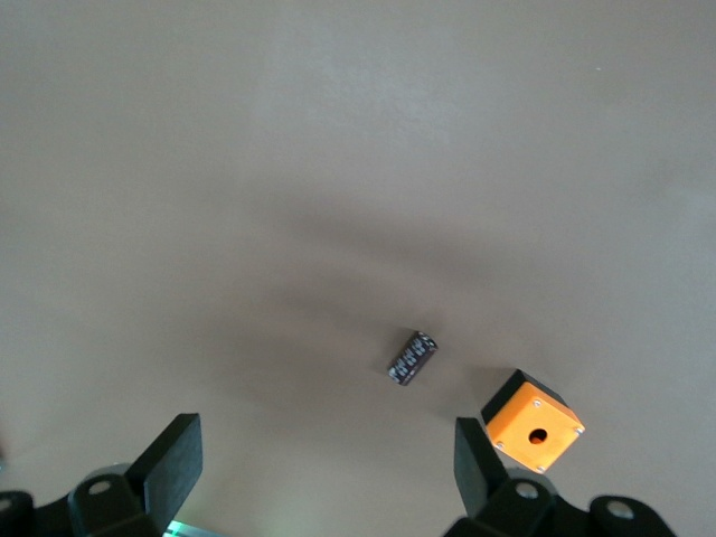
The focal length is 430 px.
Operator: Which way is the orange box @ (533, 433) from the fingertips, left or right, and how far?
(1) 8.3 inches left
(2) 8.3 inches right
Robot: (2)
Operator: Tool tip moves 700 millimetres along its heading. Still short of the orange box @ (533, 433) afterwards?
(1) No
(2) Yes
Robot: (1)
